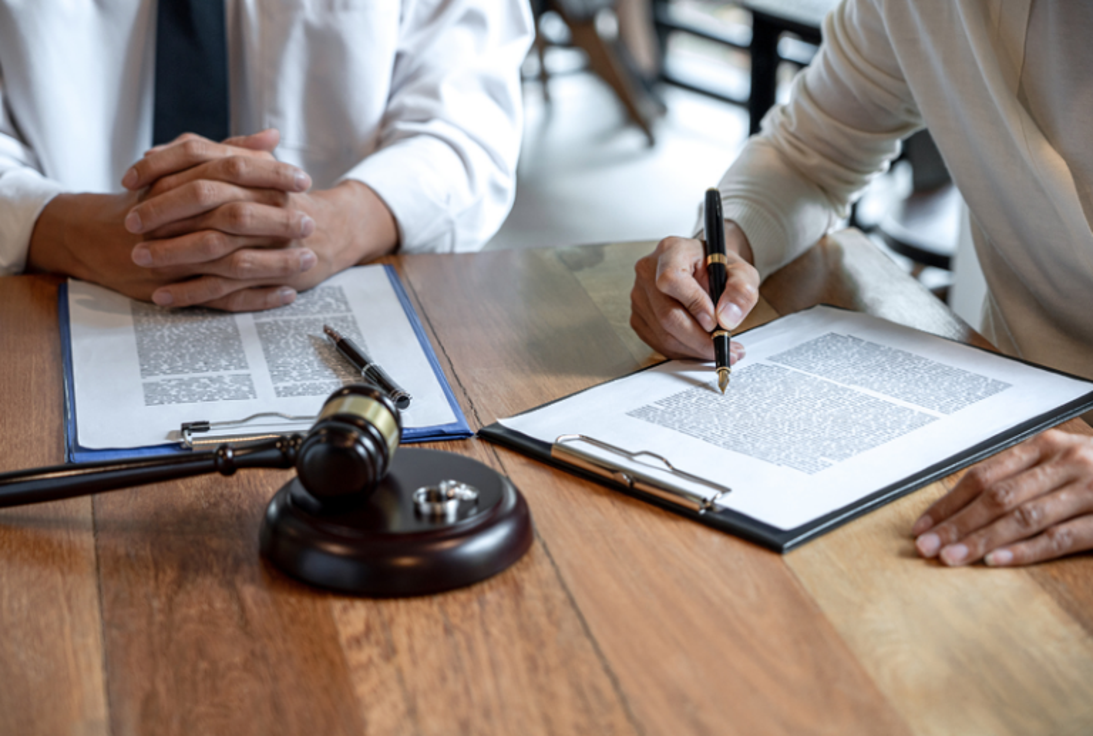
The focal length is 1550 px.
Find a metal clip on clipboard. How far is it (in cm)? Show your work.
Location: (636, 474)
Endpoints: (552, 444), (717, 500)
Size in the image = √((717 - 552)² + (500 - 444)²) = 174 px
True size ≈ 9.5 cm
Distance = focal length × true size / size in the image = 1550 × 9.5 / 174 = 84.6 cm
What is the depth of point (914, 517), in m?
0.826
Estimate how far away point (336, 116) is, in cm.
134.7
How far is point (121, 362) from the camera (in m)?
0.980
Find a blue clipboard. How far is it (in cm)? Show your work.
Location: (174, 447)
Endpoints: (66, 405), (450, 385)
Size in the image = √((450 - 66)² + (405 - 385)²) = 385 px
True size ≈ 22.5 cm
Distance = focal length × true size / size in the image = 1550 × 22.5 / 385 = 90.6 cm
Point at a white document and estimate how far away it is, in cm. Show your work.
Location: (236, 360)
Endpoints: (74, 375), (421, 349)
Size in the image = √((421 - 74)² + (375 - 349)²) = 348 px
True size ≈ 22.2 cm
Distance = focal length × true size / size in the image = 1550 × 22.2 / 348 = 98.9 cm
